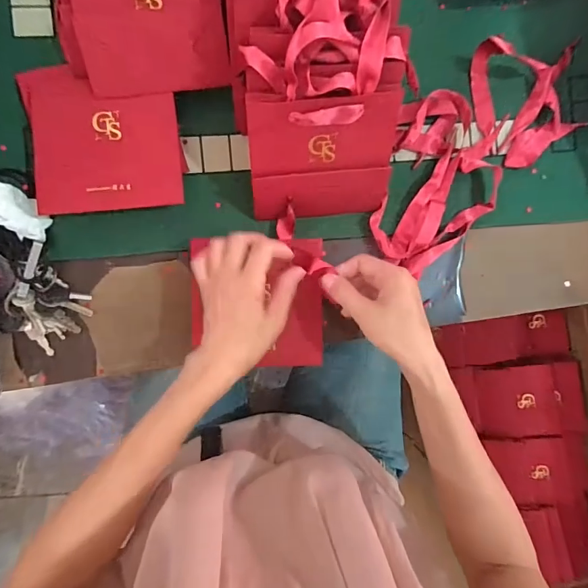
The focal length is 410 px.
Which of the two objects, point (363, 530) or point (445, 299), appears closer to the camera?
point (363, 530)

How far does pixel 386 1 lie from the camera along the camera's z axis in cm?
34.6

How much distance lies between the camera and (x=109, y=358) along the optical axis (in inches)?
17.66

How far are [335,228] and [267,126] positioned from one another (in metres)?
0.152

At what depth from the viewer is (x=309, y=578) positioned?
27.9 cm

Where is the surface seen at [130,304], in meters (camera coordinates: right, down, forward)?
(-0.177, 0.011, 0.444)

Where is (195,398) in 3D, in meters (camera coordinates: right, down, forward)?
(-0.085, 0.090, 0.355)

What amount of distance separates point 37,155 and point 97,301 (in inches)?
6.07

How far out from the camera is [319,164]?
0.405 m

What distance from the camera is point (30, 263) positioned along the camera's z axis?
0.418 m

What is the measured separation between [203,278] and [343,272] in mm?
136

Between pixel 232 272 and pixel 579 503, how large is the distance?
0.834m

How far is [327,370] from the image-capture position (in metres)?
0.566

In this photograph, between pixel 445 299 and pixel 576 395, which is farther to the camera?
pixel 576 395

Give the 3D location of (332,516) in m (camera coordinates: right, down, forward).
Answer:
(0.030, 0.173, 0.320)

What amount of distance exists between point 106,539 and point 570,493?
824 mm

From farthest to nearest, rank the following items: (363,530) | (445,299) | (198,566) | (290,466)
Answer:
(445,299) → (290,466) → (363,530) → (198,566)

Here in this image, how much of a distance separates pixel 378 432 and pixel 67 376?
15.33 inches

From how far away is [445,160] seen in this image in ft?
1.504

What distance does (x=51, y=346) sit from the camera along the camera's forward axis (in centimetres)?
44.1

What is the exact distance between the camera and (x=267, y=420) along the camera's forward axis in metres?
0.495

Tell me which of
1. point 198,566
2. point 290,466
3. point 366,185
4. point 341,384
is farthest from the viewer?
point 341,384

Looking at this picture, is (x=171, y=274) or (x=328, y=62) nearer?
(x=328, y=62)
